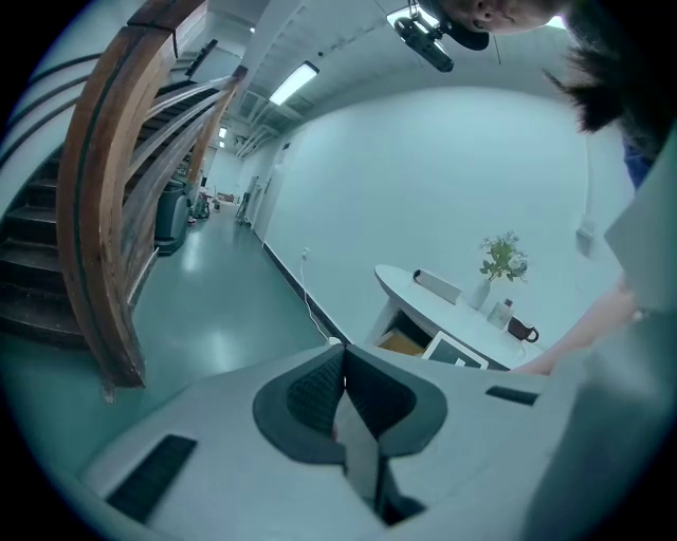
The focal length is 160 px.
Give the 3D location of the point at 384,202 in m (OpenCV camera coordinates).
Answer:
(0.284, -0.431, 0.982)

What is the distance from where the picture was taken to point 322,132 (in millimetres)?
1633

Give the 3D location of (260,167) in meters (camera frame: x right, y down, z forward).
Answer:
(-1.983, -2.492, 3.320)

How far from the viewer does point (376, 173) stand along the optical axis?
1.04 metres

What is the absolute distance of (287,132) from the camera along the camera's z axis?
2.52m

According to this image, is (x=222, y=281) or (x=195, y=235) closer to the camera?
(x=222, y=281)

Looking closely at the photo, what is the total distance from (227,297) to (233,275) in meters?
0.37

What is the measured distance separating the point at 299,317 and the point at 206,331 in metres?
0.68

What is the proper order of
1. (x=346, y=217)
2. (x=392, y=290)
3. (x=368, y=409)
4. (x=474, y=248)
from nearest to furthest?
1. (x=368, y=409)
2. (x=392, y=290)
3. (x=474, y=248)
4. (x=346, y=217)

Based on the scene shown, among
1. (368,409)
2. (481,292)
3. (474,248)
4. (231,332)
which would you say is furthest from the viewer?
(231,332)

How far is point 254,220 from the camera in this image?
9.684 ft

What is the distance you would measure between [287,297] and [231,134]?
4.32 meters

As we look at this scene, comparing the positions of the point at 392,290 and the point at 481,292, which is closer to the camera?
the point at 392,290

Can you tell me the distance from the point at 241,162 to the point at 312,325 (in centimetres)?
453.8

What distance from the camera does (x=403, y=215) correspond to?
34.81 inches

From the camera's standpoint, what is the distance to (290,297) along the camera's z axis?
1.45 metres

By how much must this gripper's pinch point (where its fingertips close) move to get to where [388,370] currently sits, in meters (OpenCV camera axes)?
(0.016, -0.001, -0.039)

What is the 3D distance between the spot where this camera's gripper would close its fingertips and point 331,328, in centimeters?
116.1

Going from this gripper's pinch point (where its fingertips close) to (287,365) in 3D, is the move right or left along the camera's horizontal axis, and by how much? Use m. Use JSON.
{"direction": "left", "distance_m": 0.037}

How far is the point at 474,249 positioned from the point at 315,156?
6.010 ft

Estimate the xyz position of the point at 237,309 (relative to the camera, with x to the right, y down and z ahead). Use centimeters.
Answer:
(-75.8, 30.1, 103.1)

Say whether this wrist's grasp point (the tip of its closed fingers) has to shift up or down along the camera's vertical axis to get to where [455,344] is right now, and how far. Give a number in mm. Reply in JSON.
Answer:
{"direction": "down", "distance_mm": 28}

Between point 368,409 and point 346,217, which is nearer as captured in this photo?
point 368,409

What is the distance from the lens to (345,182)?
1.25 meters

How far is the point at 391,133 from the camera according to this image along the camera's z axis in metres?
0.96

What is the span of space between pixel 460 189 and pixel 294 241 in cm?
154.5

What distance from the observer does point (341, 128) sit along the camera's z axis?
138.3 cm
